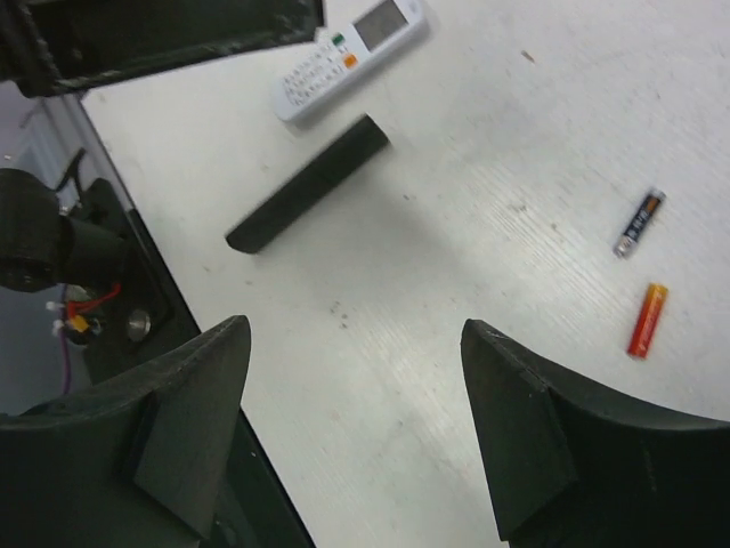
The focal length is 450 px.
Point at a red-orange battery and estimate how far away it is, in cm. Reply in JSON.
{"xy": [657, 293], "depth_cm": 25.4}
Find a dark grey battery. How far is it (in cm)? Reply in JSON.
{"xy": [650, 206], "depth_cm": 26.3}
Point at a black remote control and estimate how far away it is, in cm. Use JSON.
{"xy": [363, 139], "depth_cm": 34.6}
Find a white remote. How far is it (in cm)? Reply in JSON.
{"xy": [343, 57], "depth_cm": 36.1}
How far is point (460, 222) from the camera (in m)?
0.320
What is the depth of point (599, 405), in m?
0.076
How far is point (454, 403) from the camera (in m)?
0.299
